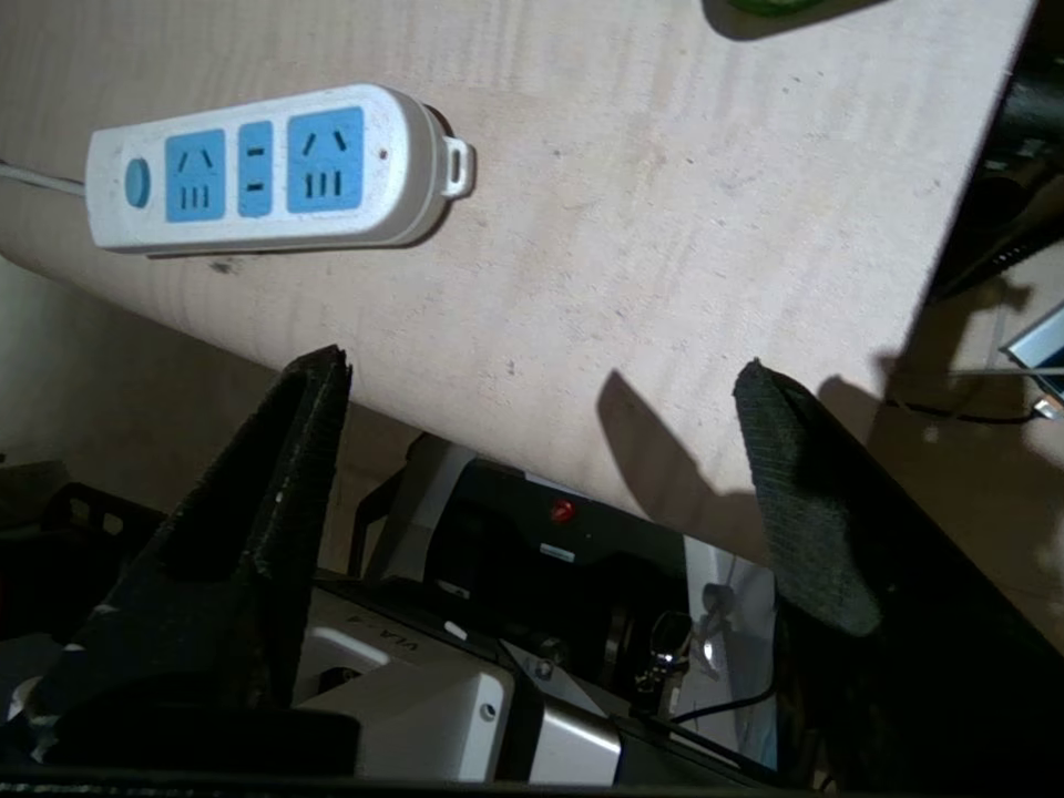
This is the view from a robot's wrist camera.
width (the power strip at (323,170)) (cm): 5.3
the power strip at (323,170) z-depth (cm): 24.9
